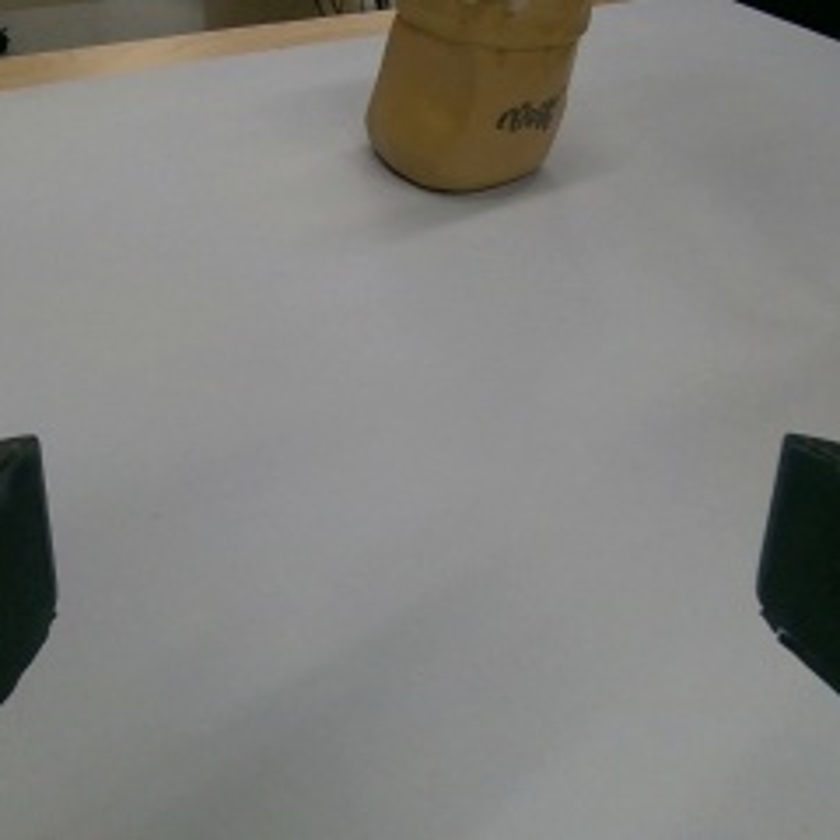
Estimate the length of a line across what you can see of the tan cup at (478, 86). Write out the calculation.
Real size ≈ 7.9 cm
Edge pixels: (384, 59), (566, 111)
Apparent size = √((566 − 384)² + (111 − 59)²) = 189 px
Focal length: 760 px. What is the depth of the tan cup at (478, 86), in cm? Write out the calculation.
Distance = focal length × real size / apparent size = 760 × 7.9 / 189 = 31.8 cm
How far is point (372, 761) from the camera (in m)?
0.151
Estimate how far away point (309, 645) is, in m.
0.168
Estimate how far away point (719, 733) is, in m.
0.161
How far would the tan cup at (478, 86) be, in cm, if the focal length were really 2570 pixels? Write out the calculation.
Distance = focal length × real size / apparent size = 2570 × 7.9 / 189 = 107.4 cm
